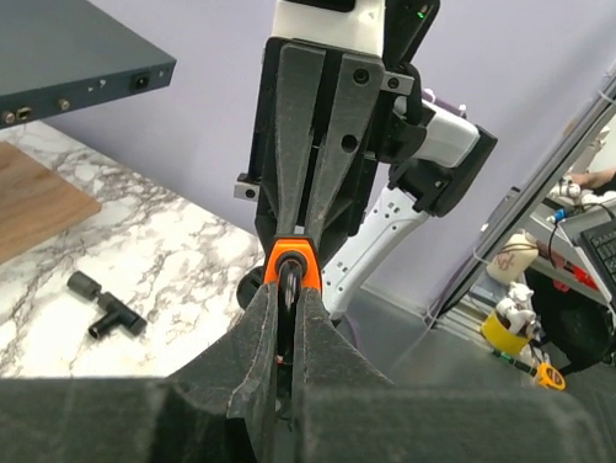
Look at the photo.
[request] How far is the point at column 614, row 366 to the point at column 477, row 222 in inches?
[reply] A straight line from the point at column 614, row 366 to the point at column 477, row 222 would be 94.7 inches long.
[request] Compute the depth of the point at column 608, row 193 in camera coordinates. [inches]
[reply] Seen from the camera, the point at column 608, row 193 lies at a depth of 55.1 inches.
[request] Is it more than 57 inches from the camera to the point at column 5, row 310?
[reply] No.
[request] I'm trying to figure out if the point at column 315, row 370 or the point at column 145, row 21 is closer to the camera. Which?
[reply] Out of the point at column 315, row 370 and the point at column 145, row 21, closest to the camera is the point at column 315, row 370.
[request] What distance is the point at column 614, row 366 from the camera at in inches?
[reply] Looking through the camera, the point at column 614, row 366 is about 105.0 inches away.
